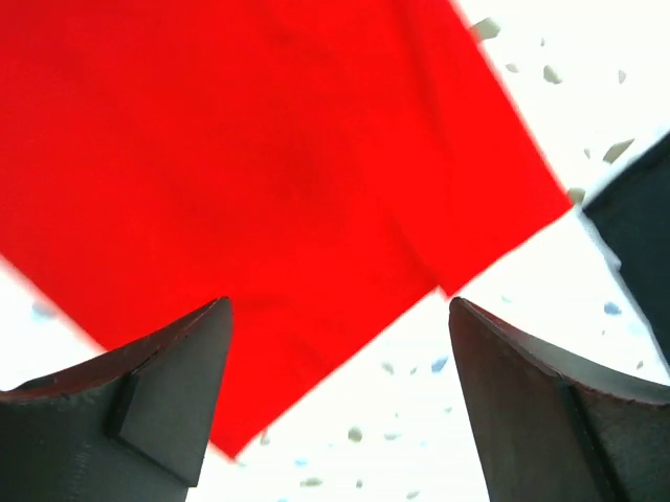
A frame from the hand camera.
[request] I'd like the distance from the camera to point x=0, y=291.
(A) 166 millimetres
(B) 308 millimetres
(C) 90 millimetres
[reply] (B) 308 millimetres
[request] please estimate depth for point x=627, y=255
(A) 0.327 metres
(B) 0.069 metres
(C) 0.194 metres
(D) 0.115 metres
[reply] (A) 0.327 metres
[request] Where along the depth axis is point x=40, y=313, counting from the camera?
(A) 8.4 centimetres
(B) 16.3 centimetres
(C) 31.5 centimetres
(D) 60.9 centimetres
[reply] (C) 31.5 centimetres
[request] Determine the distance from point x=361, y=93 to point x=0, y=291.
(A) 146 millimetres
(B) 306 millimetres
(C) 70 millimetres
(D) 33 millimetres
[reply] (B) 306 millimetres
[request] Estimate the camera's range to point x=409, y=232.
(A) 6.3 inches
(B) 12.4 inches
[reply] (B) 12.4 inches
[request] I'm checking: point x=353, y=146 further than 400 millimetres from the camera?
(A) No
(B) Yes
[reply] (A) No
